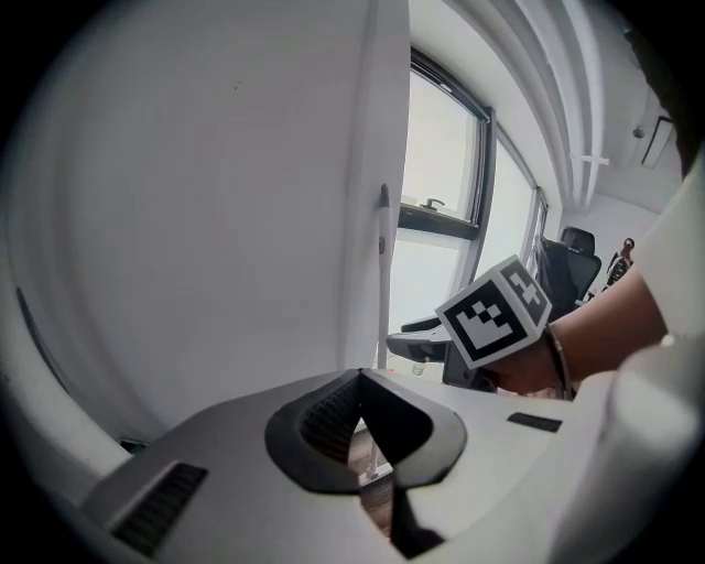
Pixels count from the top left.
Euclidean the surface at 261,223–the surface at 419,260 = 78.0cm
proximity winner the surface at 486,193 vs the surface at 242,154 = the surface at 242,154
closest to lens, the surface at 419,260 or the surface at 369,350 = the surface at 369,350
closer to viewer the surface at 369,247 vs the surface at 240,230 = the surface at 240,230
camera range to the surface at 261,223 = 22.5cm
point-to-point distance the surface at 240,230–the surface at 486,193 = 121.3cm
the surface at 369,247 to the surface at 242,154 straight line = 25.5cm
